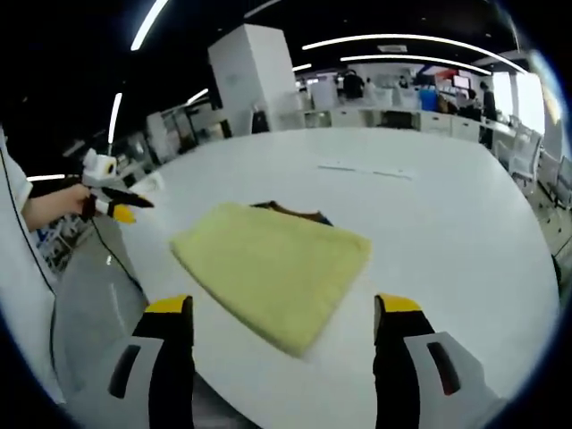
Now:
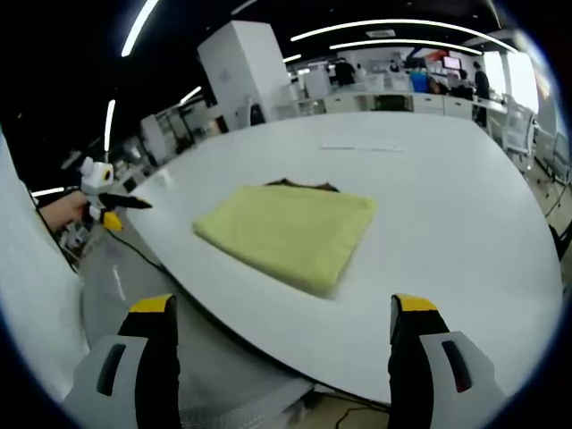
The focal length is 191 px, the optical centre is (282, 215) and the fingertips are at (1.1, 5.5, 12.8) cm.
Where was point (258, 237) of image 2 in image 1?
[233, 271]
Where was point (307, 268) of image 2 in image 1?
[281, 321]
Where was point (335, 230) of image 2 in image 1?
[319, 276]
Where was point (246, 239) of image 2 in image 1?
[220, 271]
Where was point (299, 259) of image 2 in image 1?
[274, 307]
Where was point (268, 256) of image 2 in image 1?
[240, 297]
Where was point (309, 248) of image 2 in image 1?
[286, 296]
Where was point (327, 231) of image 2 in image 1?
[309, 276]
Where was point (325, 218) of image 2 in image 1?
[309, 259]
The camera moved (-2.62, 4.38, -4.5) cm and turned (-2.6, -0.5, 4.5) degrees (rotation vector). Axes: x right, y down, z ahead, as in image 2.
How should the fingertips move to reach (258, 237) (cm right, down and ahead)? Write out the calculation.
Match in image 1: (233, 271)
Lens distortion: too large to triangulate
Estimated depth: about 33.8 cm
Right of the camera = (x - centre x) * depth / focal length = (258 - 282) * 33.8 / 191 = -4.2 cm
Down from the camera = (y - centre y) * depth / focal length = (237 - 215) * 33.8 / 191 = 3.9 cm
From the fingertips = (right, down, depth) - fingertips = (-4.2, 3.9, 33.8) - (1.1, 5.5, 12.8) = (-5.3, -1.6, 21.0) cm
Would the fingertips close on that exact spot? no
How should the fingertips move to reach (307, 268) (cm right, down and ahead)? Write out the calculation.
Match in image 1: (281, 321)
Lens distortion: too large to triangulate
Estimated depth: about 25.6 cm
Right of the camera: about 3.4 cm
Down from the camera: about 7.5 cm
From the fingertips = (right, down, depth) - fingertips = (3.4, 7.5, 25.6) - (1.1, 5.5, 12.8) = (2.3, 2.0, 12.8) cm
Would the fingertips close on that exact spot? no
